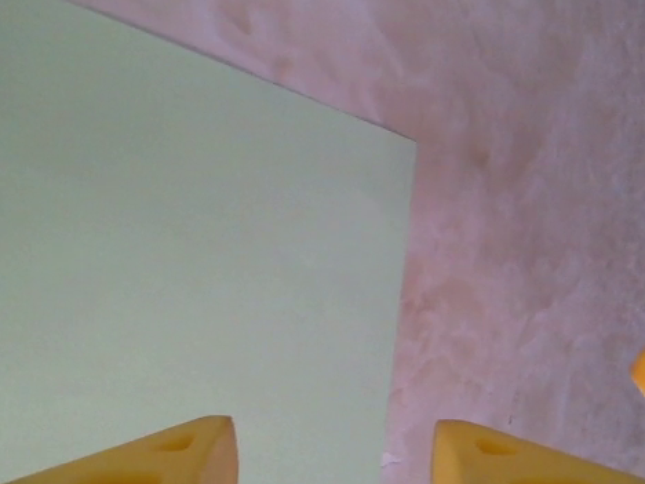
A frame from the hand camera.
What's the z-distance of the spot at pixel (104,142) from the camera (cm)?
About 14.7 cm.
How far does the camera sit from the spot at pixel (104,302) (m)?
I'd say 0.149 m.
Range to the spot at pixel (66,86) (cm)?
The depth is 13.9 cm.
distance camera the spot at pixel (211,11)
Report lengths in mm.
Somewhere near 167 mm.
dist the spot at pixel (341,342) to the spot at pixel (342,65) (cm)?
roughly 10.7 cm
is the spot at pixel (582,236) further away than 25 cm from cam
Yes
